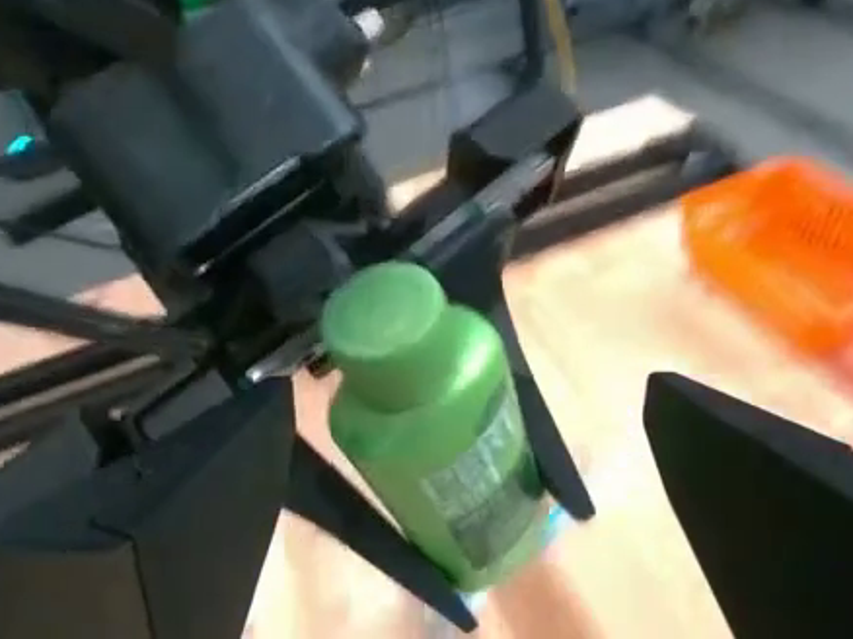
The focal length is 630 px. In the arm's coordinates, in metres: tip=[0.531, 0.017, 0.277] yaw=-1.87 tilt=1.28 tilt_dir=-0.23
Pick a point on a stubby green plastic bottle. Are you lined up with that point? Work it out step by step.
Stubby green plastic bottle: pixel (429, 431)
Spot straight below the gripper: (485, 409)
Offset right in the image ≈ -0.011 m
Offset up in the image ≈ -0.002 m
Image right, in the arm's axes = (cos(yaw), sin(yaw)) = (cos(-1.87), sin(-1.87)) = (-0.295, -0.956)
Image up, in the arm's axes = (-sin(yaw), cos(yaw)) = (0.956, -0.295)
Move = offset right × image right + offset up × image up = -0.011 × (-0.295, -0.956) + (-0.002) × (0.956, -0.295) = (0.001, 0.011) m
New position = tip + move = (0.531, 0.017) + (0.001, 0.011) = (0.532, 0.028) m
Distance to move = √(0.001² + 0.011²) = 0.011 m
Lined up (within 0.02 m)? 0.011 < 0.02, so yes
